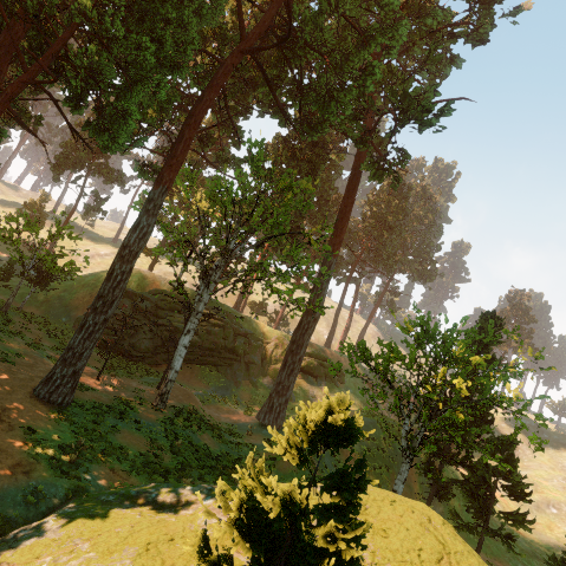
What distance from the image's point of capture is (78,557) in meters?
7.19

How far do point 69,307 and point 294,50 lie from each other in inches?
1151

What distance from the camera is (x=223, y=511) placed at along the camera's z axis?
234 inches

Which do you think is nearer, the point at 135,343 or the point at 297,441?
the point at 297,441

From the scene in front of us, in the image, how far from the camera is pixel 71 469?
11947 millimetres

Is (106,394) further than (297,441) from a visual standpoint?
Yes

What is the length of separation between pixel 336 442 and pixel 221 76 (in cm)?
1929

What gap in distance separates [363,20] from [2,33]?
20273 mm

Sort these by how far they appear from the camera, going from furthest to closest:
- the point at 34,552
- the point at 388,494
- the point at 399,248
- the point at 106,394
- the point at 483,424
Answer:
the point at 399,248
the point at 483,424
the point at 106,394
the point at 388,494
the point at 34,552

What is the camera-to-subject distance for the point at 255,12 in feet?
96.5

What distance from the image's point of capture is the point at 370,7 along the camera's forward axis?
25.1m

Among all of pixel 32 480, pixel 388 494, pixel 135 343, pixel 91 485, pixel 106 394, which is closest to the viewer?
pixel 388 494

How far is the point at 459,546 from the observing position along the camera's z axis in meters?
8.23

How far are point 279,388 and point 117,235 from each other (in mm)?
62283

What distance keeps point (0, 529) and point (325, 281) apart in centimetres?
2159

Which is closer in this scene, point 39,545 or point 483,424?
point 39,545

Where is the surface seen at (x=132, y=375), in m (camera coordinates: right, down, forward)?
(-11.21, 6.82, 27.87)

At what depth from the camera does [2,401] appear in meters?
13.9

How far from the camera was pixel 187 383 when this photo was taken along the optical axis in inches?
1364

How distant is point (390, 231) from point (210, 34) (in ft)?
133

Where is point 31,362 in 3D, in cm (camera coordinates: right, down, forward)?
(-1280, 400, 1878)

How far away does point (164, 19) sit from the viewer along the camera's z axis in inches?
597

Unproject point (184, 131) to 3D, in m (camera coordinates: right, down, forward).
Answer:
(-4.93, -7.56, 18.47)
